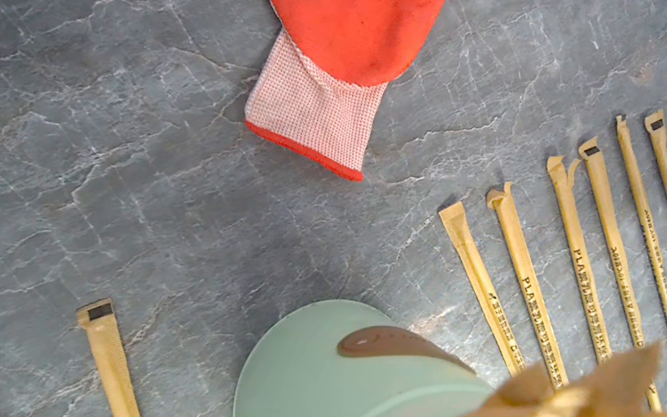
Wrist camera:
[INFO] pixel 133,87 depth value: 240 millimetres
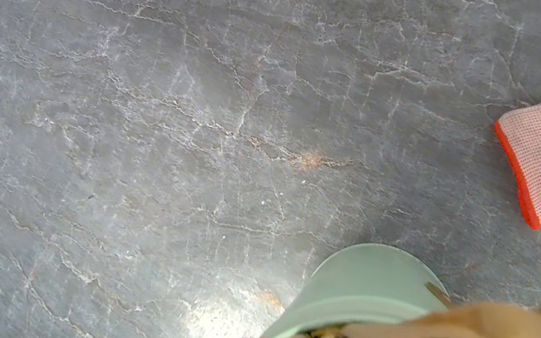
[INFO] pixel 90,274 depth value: 323 millimetres
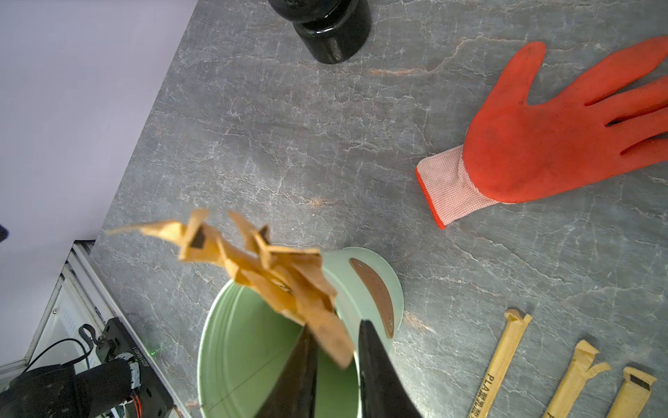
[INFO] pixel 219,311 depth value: 148 millimetres
